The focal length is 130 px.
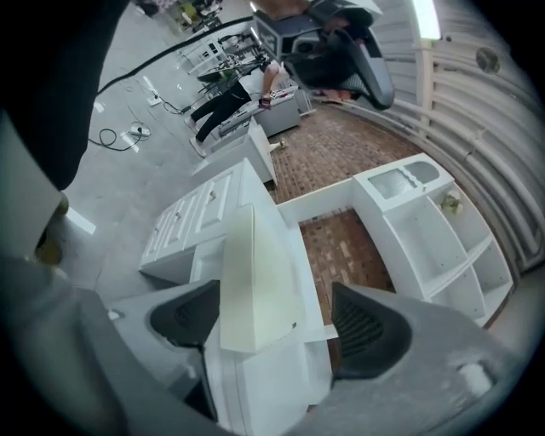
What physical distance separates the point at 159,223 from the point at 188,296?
85.6cm

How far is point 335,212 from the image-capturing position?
980 millimetres

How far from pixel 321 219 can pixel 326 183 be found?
0.427 metres

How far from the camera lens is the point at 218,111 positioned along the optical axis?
1124 millimetres

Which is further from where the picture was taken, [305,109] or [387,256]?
[305,109]

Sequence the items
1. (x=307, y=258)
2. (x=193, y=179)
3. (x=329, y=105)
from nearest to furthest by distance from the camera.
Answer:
(x=307, y=258) < (x=193, y=179) < (x=329, y=105)

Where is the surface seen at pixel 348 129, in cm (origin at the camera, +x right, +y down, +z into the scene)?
(117.5, -136.9, 161.8)

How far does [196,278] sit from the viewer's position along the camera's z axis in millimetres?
278

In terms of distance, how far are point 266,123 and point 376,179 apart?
7.746ft

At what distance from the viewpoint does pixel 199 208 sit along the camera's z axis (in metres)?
0.475

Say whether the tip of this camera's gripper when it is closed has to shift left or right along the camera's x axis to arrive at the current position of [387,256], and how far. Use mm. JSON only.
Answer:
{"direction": "right", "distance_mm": 617}

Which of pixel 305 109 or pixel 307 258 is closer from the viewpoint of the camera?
pixel 307 258

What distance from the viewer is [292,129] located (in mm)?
2369

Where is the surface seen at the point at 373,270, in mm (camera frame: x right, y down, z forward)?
(614, 324, 644)

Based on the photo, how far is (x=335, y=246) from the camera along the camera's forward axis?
2.756ft

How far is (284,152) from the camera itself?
1866mm

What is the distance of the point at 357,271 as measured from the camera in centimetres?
68.8

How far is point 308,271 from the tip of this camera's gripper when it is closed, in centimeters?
72.7

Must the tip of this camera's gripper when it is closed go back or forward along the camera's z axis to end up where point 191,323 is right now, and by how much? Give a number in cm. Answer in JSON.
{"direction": "back", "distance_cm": 5.2}

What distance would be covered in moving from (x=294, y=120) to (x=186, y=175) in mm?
2258

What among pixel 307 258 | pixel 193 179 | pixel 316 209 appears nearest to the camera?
pixel 307 258

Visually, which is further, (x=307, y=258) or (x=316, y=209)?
(x=316, y=209)

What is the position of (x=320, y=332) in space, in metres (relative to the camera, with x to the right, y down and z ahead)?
(0.232, 0.565, 0.489)

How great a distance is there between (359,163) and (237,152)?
4.093ft

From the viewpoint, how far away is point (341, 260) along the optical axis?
0.770m

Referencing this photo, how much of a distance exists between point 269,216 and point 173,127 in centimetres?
150.1

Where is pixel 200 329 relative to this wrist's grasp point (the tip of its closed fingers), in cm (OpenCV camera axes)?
(-3.9, 1.8, -4.6)
